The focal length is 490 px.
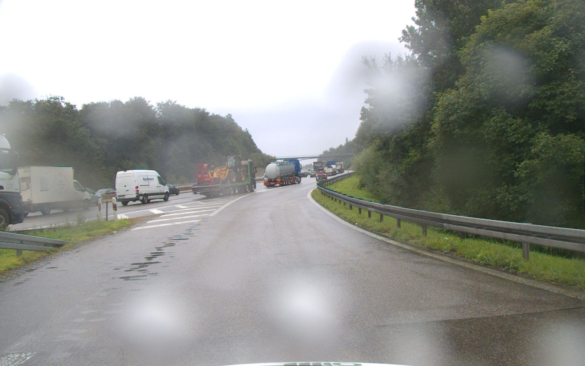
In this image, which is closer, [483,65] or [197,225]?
[483,65]

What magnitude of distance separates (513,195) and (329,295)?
8.43 m

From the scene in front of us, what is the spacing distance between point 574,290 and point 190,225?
13.4m

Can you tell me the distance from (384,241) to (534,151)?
14.6ft

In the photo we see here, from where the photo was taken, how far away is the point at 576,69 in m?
12.1

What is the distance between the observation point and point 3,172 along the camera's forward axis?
1917cm

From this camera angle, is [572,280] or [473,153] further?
[473,153]

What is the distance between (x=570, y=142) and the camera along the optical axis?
11.5 metres

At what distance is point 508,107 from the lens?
14.9m

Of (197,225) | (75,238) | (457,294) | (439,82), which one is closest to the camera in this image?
(457,294)

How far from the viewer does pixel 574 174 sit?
12.5 m

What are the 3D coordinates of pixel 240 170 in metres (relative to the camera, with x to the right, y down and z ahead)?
(-5.58, -0.93, 48.69)

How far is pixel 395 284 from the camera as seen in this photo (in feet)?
23.9

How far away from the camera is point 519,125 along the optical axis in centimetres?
1275

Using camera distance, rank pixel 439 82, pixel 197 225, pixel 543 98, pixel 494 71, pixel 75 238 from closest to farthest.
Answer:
pixel 543 98 → pixel 494 71 → pixel 75 238 → pixel 197 225 → pixel 439 82

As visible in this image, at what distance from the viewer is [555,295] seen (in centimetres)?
648

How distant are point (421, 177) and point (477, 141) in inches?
514

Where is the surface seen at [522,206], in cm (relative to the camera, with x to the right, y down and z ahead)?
(630, 71, 1372)

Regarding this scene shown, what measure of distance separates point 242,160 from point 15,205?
105 feet

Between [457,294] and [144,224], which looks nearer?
[457,294]

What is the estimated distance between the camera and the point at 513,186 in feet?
43.3

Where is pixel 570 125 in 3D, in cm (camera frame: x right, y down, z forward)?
(758, -144, 1366)

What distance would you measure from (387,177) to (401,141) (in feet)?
6.98
